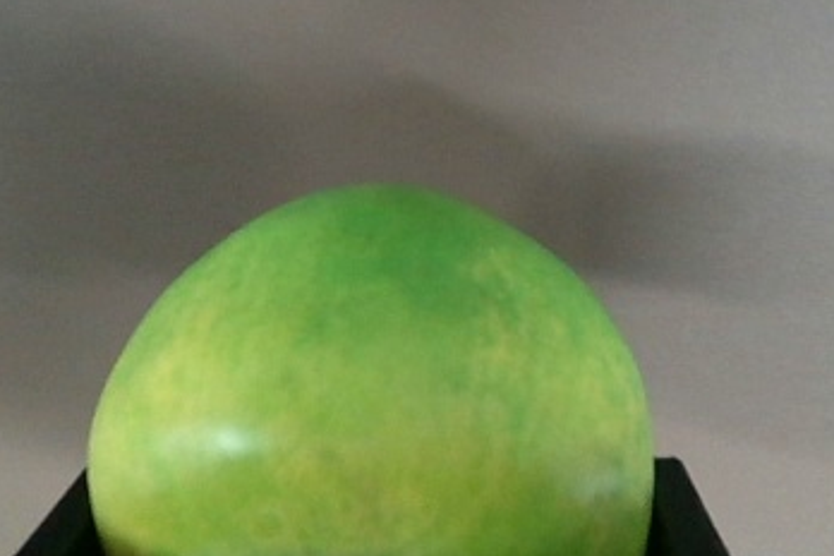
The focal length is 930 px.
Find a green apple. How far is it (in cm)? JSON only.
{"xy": [375, 442], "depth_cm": 10.9}
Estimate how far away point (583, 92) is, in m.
0.207
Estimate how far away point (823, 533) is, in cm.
25.1
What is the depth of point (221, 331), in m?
0.118
